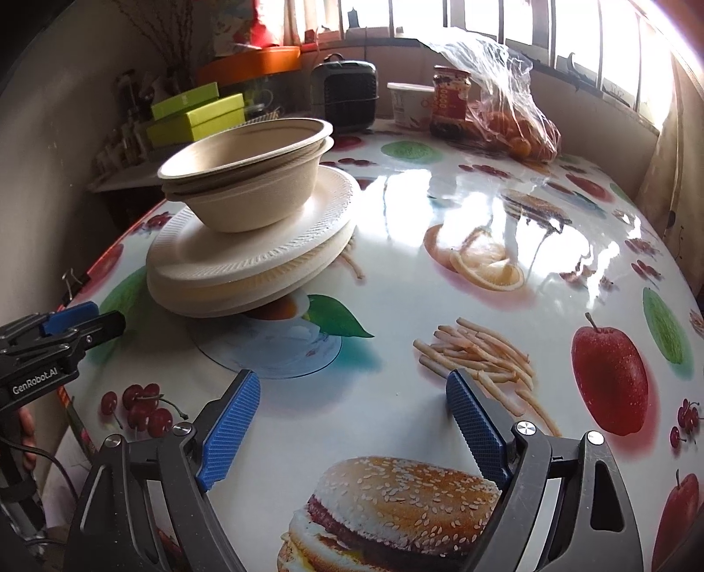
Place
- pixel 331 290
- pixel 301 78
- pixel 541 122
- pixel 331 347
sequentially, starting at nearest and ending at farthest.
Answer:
1. pixel 331 347
2. pixel 331 290
3. pixel 541 122
4. pixel 301 78

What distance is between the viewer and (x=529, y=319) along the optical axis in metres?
0.140

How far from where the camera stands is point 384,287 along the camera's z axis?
0.534 ft

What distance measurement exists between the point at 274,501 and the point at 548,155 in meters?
0.560

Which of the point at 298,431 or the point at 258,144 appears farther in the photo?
the point at 258,144

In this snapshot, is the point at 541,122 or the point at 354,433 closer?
the point at 354,433

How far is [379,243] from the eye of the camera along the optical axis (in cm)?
19.1

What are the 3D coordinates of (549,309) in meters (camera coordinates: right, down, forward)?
(0.131, 0.006, 0.144)

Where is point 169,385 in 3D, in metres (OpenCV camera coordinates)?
(-0.102, 0.049, 0.123)

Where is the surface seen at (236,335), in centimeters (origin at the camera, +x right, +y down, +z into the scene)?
(-6.5, 2.1, 14.4)

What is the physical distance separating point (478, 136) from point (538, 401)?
1.488 feet

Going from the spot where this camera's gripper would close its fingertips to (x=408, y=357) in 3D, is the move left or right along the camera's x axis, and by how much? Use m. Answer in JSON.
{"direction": "right", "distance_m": 0.027}

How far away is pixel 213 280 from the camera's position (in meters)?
0.131

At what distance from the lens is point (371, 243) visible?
0.191 meters

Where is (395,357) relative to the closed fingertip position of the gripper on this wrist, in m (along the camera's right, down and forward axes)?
(0.021, -0.008, 0.002)

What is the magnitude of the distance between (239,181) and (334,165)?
20.1 cm

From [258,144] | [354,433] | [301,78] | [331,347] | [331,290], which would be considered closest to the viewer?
[354,433]

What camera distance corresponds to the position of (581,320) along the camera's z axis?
0.136 metres

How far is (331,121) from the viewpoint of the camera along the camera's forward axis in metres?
0.381

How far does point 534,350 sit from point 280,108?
0.787 metres

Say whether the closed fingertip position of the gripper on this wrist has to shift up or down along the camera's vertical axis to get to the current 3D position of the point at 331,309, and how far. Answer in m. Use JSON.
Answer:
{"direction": "up", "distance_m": 0.031}

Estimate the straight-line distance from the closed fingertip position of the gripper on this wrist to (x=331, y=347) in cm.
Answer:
1.8

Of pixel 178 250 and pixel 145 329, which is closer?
pixel 145 329

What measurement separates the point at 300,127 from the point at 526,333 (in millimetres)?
225

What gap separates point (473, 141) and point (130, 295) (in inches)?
21.31

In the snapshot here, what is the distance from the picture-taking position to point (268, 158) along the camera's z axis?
0.405 feet

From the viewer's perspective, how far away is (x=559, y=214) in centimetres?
22.6
